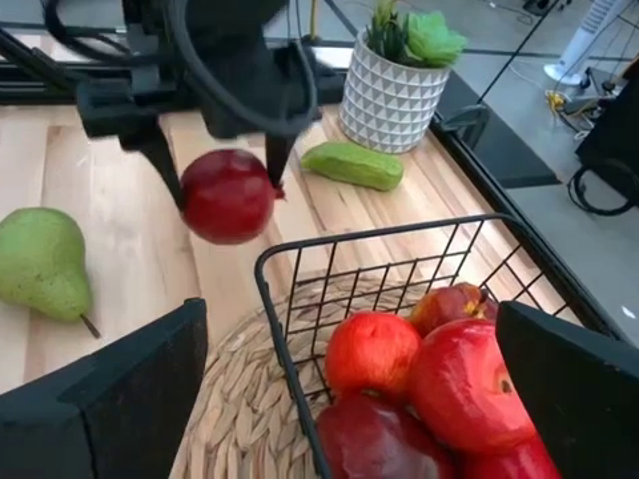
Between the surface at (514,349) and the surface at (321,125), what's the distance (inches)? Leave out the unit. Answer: 21.9
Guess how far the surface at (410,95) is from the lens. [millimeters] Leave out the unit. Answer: 540
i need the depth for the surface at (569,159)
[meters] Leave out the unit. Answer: 2.384
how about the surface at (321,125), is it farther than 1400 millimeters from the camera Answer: No
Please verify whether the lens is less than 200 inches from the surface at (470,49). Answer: Yes
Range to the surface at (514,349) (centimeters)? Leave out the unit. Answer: 10.0
